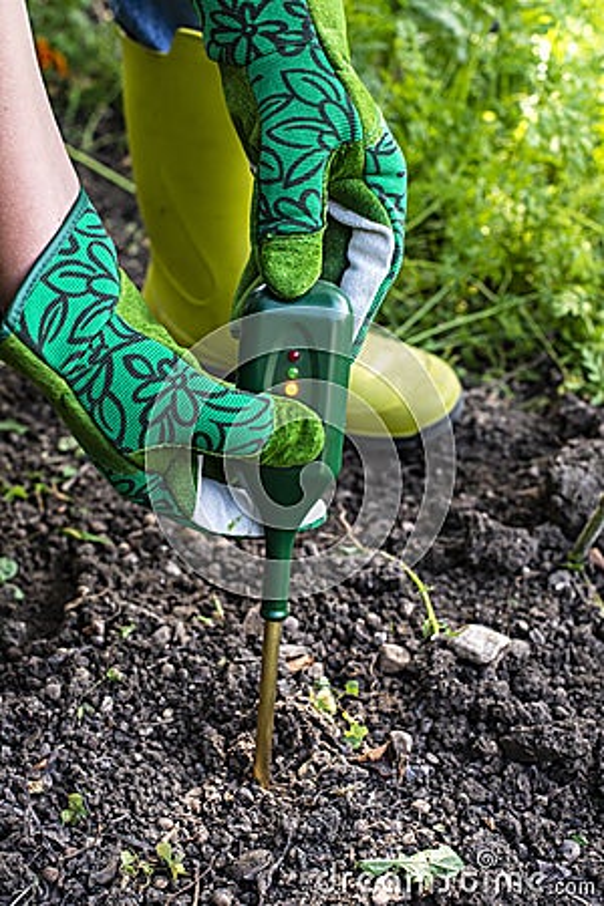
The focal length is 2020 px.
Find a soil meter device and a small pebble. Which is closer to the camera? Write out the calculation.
Soil meter device: pixel (288, 494), depth: about 102.2 cm
Small pebble: pixel (480, 645), depth: about 116.4 cm
Depths: 102.2 < 116.4
Closer to the camera: soil meter device
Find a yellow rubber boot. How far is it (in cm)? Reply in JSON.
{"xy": [220, 246], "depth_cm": 134.4}
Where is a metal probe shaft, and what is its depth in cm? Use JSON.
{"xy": [272, 639], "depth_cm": 105.3}
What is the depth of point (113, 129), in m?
1.793
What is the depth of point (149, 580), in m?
1.233
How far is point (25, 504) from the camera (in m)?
1.309
